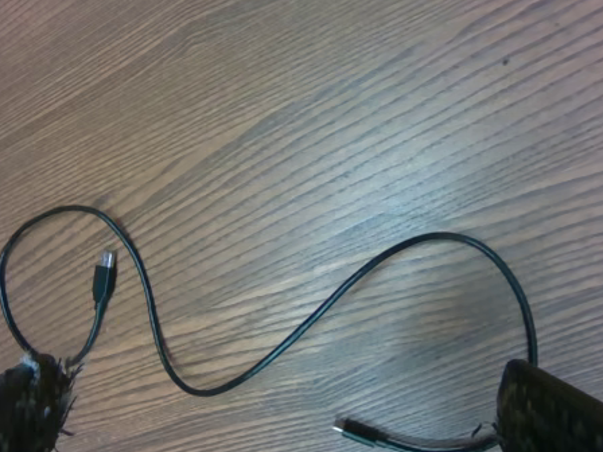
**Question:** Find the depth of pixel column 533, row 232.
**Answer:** 28.3 centimeters

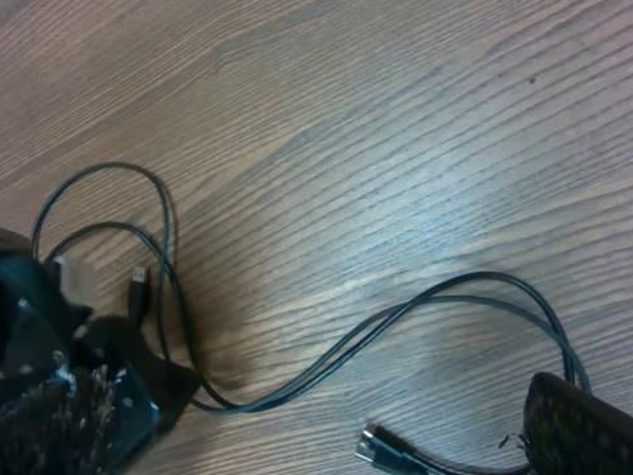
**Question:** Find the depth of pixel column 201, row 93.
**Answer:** 36.1 centimeters

